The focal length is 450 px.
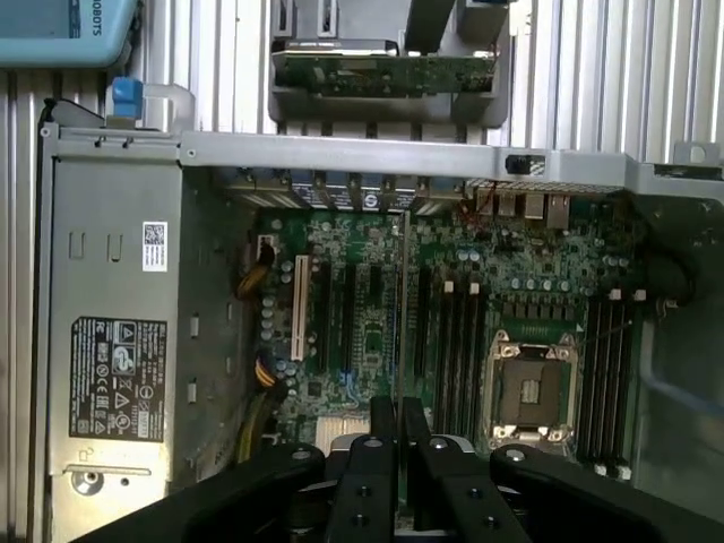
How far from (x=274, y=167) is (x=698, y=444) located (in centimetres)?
34.6

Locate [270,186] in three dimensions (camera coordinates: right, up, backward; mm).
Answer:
(-53, 53, -261)

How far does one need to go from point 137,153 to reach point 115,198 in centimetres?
2.6

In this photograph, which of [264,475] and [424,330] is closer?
[264,475]

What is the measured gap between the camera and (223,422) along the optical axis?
12.40 inches

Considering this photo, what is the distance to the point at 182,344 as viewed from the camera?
0.240 meters

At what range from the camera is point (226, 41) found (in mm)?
388

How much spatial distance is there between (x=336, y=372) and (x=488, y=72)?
0.261m

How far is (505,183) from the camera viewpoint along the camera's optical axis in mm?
234

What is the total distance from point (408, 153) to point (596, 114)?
0.262m

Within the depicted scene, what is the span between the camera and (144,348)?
0.231m

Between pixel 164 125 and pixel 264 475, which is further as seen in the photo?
pixel 164 125

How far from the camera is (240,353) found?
1.151 ft

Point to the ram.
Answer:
(404, 306)

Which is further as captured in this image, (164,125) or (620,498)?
(164,125)

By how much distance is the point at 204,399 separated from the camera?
276mm

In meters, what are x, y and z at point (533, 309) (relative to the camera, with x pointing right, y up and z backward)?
(0.142, -0.027, -0.366)

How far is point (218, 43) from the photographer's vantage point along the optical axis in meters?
0.388
